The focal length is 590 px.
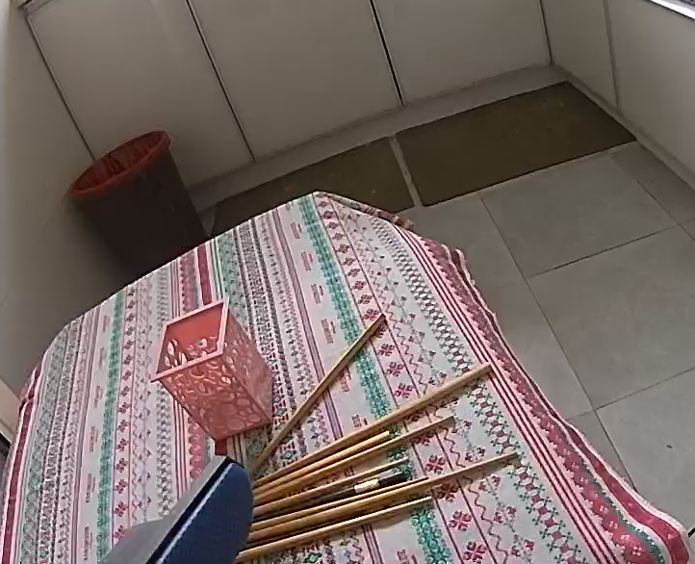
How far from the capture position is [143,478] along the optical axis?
557 millimetres

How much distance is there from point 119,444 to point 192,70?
1.02m

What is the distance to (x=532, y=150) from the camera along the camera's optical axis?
1.26 m

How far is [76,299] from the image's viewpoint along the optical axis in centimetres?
121.1

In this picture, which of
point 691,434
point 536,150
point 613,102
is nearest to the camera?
point 691,434

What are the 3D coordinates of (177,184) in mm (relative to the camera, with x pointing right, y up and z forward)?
(-404, 224, 1338)

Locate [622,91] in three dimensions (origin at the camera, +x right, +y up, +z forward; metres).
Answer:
(0.534, 0.391, 1.053)

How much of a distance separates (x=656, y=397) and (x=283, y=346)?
1.578ft

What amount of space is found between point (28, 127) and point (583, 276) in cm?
120.6

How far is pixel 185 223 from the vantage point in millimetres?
1373

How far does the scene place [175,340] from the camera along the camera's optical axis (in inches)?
22.12

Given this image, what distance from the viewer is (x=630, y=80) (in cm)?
99.0

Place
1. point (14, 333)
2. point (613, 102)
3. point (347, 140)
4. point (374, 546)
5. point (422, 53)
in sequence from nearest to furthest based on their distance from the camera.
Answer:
point (374, 546)
point (14, 333)
point (613, 102)
point (422, 53)
point (347, 140)

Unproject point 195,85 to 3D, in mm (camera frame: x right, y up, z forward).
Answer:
(-393, 477, 1384)

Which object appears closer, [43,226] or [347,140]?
[43,226]

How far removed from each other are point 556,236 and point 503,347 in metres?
0.54

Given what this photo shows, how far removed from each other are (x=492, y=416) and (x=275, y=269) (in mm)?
374

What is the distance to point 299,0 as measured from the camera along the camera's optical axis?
50.58 inches

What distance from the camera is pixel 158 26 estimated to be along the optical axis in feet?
4.21

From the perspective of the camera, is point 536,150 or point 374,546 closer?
point 374,546

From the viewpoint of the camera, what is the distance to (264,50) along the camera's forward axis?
1.35m

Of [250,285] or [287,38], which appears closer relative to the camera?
[250,285]

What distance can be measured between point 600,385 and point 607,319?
0.420 ft
